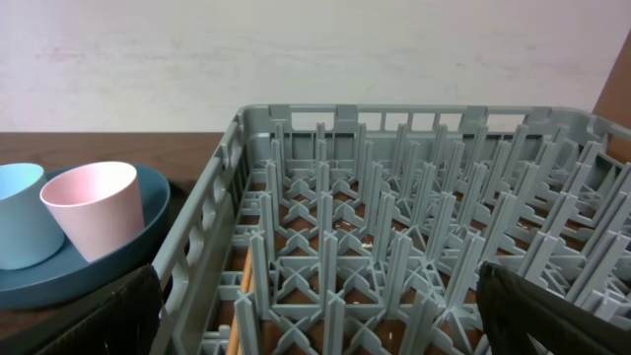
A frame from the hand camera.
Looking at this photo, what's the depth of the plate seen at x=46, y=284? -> 24.3 centimetres
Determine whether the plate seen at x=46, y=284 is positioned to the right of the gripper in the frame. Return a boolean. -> false
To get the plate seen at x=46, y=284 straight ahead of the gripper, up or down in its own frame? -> down
